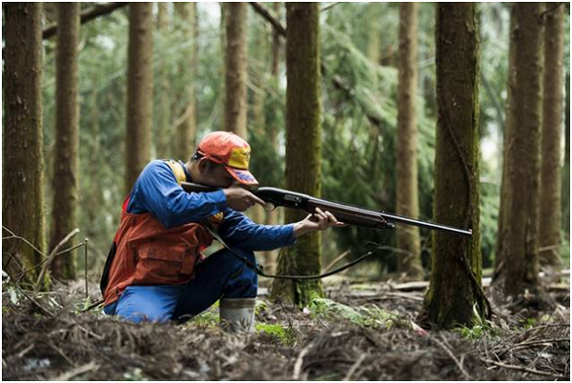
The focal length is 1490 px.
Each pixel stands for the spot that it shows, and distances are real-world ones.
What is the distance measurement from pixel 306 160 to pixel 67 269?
233 inches

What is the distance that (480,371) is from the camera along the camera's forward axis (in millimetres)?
8098

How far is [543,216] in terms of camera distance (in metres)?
25.4

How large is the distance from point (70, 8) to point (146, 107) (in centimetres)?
204

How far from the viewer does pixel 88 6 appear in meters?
30.2

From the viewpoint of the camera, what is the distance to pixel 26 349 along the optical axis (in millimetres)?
7405

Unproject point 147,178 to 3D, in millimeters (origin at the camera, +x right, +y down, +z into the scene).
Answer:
(-893, -83, 9607)

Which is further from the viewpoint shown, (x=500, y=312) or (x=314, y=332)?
(x=500, y=312)

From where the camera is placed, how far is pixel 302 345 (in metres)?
9.11

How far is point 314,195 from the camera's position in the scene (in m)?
15.8

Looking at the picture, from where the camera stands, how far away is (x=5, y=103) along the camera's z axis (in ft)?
48.7

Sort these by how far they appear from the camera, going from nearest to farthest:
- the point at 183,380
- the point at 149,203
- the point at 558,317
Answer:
the point at 183,380 → the point at 149,203 → the point at 558,317

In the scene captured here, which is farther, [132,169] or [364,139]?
[364,139]

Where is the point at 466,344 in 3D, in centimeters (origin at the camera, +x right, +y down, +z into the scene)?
(102, 87, 847)

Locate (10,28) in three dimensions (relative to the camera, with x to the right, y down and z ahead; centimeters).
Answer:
(-272, -161, 1473)

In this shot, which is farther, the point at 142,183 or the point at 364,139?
the point at 364,139

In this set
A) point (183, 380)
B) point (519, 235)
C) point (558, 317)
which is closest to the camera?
point (183, 380)

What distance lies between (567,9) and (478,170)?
536 inches

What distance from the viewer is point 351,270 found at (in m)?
28.4

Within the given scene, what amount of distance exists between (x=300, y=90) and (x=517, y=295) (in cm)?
431

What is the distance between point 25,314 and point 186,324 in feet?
5.64

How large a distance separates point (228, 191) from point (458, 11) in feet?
13.9

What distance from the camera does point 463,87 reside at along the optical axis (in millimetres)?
12905
